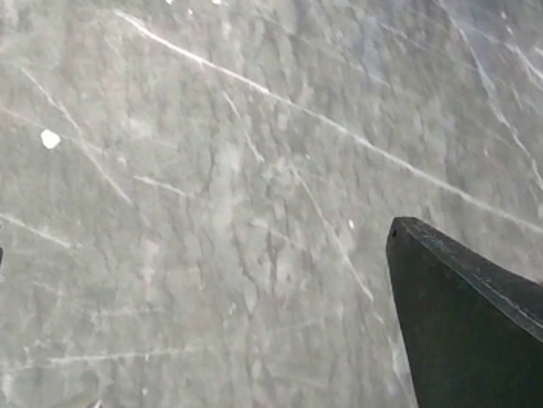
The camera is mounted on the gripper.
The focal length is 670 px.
Now find how far the spot at pixel (433, 63) is from the spot at pixel (69, 213). Give it in cm.
Answer: 24.5 cm
Tell me how far into the scene the spot at pixel (433, 63) sits, measured from the camera. Give it in cm.
Answer: 43.2 cm
Find the distance between the spot at pixel (48, 348) and the camera. Give it in cm.
Answer: 34.8 cm
Quick one: depth of the spot at pixel (516, 285)? Give it in cm.
Answer: 10.4 cm
What's the depth of the spot at pixel (69, 213) in this frame? Give it in cm.
Answer: 35.3 cm
Roughly how far is the spot at pixel (399, 180) from the spot at pixel (516, 285) in the actual scene? Give it in cm.
Answer: 32.0 cm
From the camera, how far is the spot at pixel (282, 68)? Give it in cm.
Answer: 39.7 cm
Straight-line distance, the spot at pixel (154, 230) to the spot at pixel (282, 68)? Give it in cm.
Answer: 12.2 cm
